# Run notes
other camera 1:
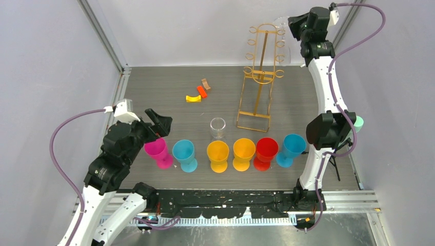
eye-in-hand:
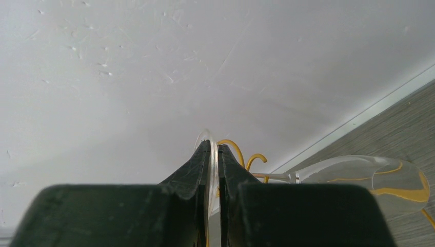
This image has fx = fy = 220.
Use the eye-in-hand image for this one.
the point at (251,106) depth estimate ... 39.8cm
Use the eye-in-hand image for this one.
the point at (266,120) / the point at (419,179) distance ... 26.0cm
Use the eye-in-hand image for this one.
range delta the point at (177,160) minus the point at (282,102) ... 9.5cm
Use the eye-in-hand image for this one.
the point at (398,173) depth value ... 37.6cm
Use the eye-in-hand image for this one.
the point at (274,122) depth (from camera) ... 44.5cm
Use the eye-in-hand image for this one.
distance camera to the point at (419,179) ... 35.2cm
